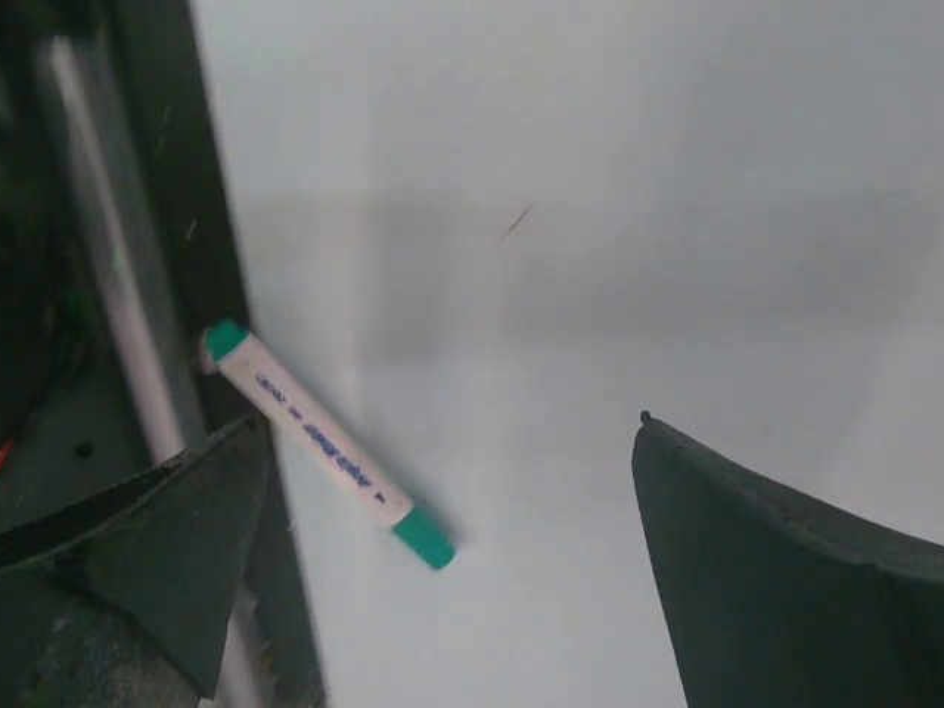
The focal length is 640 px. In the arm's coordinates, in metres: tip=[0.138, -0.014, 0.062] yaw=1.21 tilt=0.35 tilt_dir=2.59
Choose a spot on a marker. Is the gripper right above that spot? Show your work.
Marker: pixel (244, 360)
Where the gripper would land: (437, 317)
Offset right in the image ≈ -0.061 m
Offset up in the image ≈ -0.014 m
Image right, in the arm's axes = (cos(yaw), sin(yaw)) = (cos(1.21), sin(1.21)) = (0.353, 0.936)
Image up, in the arm's axes = (-sin(yaw), cos(yaw)) = (-0.936, 0.353)
Move = offset right × image right + offset up × image up = -0.061 × (0.353, 0.936) + (-0.014) × (-0.936, 0.353) = (-0.008, -0.062) m
Goal = tip + move = (0.138, -0.014) + (-0.008, -0.062) = (0.130, -0.076) m
Distance to move = √((-0.008)² + (-0.062)²) = 0.063 m
Lined up (within 0.02 m)? 0.063 ≥ 0.02, so no
